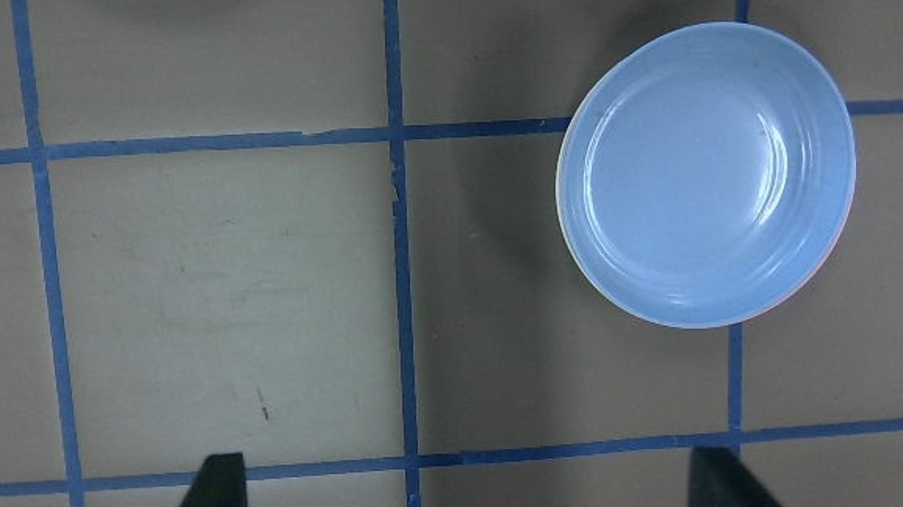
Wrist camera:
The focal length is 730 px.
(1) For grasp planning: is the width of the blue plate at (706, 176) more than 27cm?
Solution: No
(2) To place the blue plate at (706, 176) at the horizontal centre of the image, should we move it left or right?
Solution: Left
